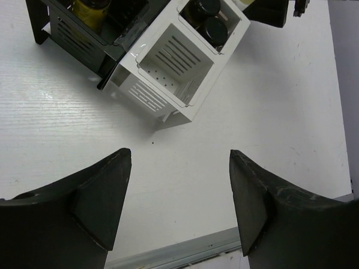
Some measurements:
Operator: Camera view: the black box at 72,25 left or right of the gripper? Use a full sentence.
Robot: To center on the black box at 72,25, the arm must translate left.
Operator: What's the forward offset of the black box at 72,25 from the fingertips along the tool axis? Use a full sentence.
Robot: The axial distance from the jaws to the black box at 72,25 is 14.8 cm.
